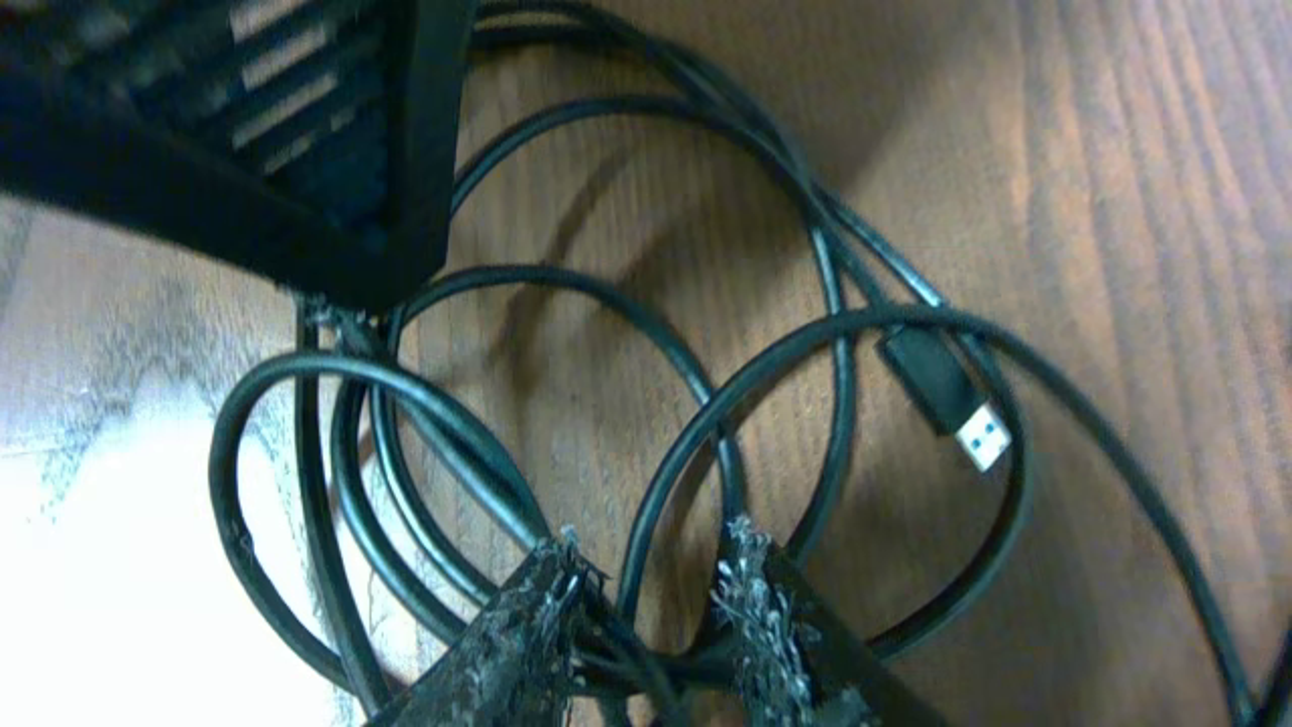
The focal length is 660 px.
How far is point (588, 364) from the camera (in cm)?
15.6
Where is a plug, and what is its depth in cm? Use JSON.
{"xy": [917, 354], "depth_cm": 15.5}
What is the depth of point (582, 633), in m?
0.110
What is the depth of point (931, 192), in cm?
17.4
